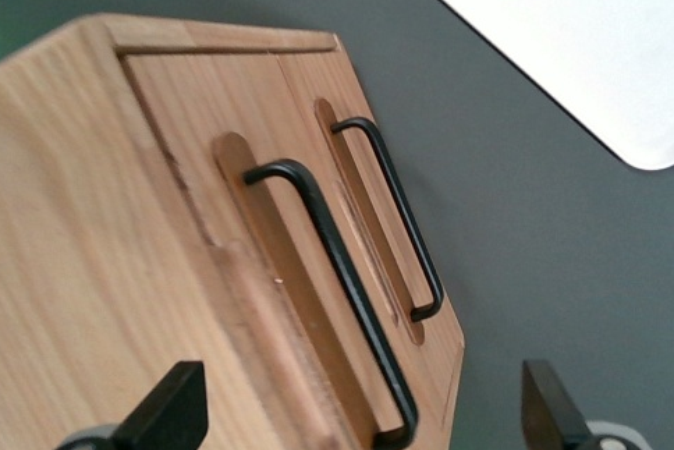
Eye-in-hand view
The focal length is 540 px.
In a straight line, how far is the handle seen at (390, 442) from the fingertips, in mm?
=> Approximately 155 millimeters.
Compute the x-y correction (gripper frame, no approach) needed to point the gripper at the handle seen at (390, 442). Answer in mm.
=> Right by 8 millimeters, then down by 100 millimeters.
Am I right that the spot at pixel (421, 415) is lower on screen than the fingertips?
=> Yes.
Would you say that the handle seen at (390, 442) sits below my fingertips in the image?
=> Yes.
